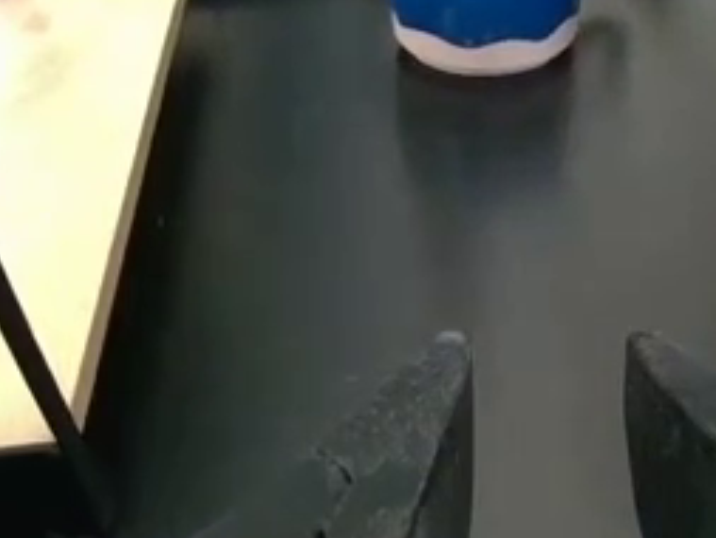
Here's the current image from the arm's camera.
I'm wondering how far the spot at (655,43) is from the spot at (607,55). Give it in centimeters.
3.0 centimeters
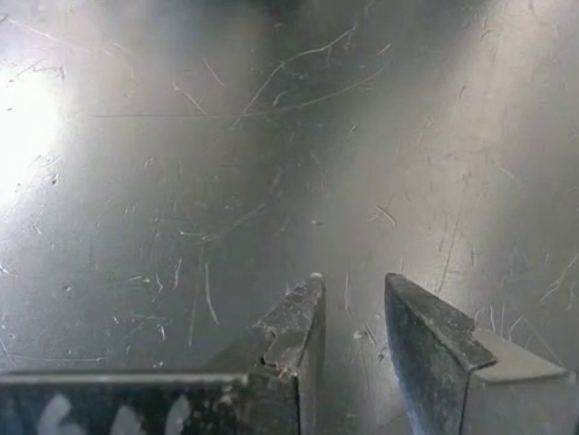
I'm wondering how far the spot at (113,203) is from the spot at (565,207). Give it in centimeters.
24.4 centimeters
